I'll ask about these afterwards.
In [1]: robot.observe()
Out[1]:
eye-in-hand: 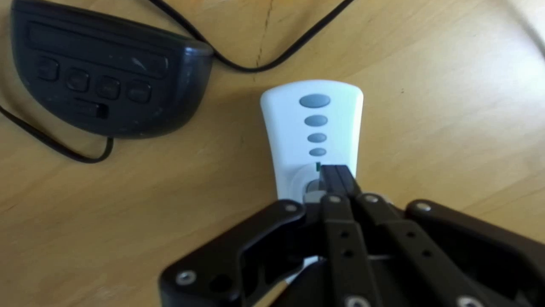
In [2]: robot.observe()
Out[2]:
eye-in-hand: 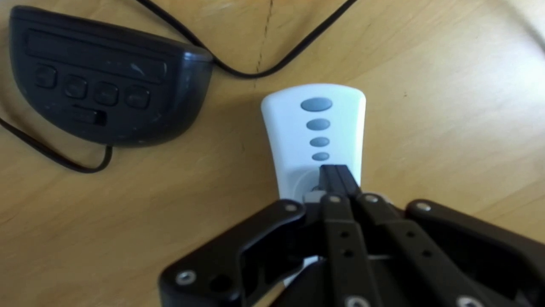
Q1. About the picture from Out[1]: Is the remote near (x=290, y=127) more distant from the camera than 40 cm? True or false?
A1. False

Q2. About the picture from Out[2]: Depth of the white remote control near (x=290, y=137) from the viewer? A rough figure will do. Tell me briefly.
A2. About 18 cm from the camera.

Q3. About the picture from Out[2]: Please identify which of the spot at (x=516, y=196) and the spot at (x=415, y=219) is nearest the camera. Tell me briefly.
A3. the spot at (x=415, y=219)

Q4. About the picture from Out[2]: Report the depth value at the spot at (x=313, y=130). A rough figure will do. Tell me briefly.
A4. It's roughly 18 cm from the lens.

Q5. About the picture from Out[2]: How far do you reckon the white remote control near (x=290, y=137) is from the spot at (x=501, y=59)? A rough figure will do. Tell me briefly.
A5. Roughly 16 cm.

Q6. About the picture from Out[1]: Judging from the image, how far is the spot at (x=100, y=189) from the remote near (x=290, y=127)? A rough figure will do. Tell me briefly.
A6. About 13 cm apart.

